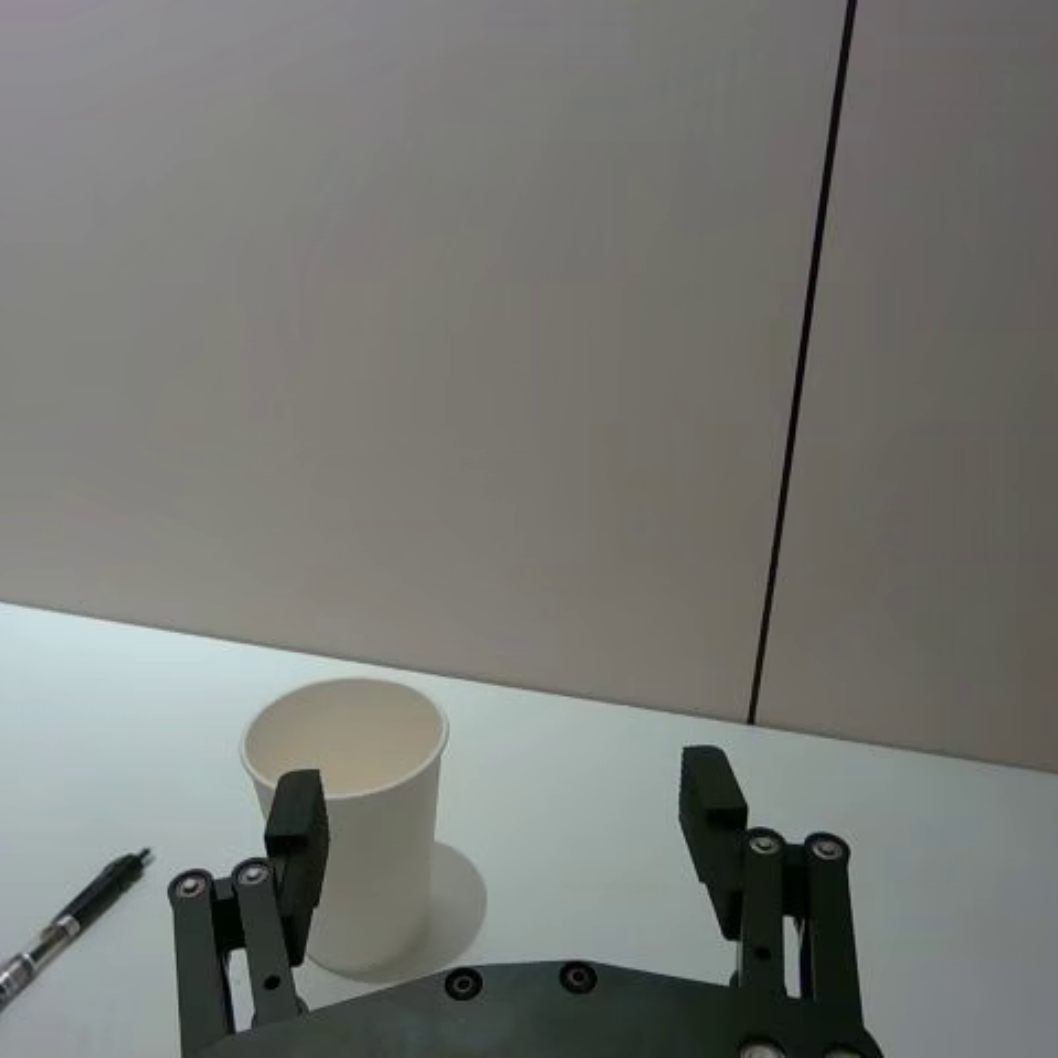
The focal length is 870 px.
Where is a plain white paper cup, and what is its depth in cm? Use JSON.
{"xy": [371, 732], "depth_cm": 41.1}
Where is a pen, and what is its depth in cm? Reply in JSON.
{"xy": [93, 902], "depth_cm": 43.3}
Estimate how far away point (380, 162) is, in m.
0.486
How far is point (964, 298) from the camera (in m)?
0.425
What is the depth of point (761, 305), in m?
0.457
